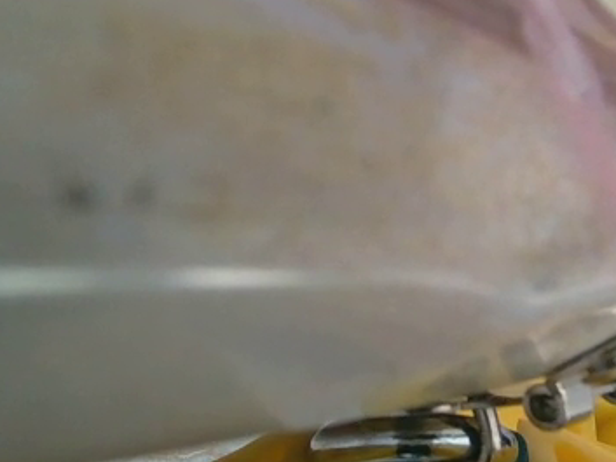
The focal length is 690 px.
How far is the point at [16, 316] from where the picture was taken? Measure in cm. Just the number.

4.1

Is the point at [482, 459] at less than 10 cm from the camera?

Yes.

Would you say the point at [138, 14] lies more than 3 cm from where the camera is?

Yes.

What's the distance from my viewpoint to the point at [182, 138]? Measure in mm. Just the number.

44

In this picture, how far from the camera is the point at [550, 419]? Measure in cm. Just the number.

7.1

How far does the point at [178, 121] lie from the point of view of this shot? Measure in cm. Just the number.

4.3

